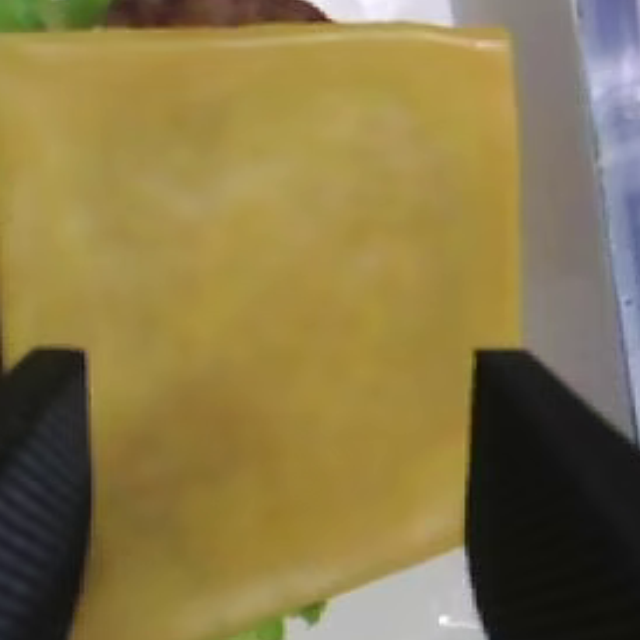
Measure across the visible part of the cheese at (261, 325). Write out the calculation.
Real size ≈ 8.1 cm
Endpoints: (239, 31), (284, 611)
Size in the image = √((284 - 239)² + (611 - 31)²) = 582 px
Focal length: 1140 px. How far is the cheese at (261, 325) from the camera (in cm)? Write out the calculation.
Distance from the camera = focal length × real size / size in the image = 1140 × 8.1 / 582 = 15.9 cm
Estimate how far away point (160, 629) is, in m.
0.149
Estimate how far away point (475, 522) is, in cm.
11.8
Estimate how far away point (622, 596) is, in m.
0.077
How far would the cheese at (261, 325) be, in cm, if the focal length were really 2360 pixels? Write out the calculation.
Distance from the camera = focal length × real size / size in the image = 2360 × 8.1 / 582 = 32.8 cm
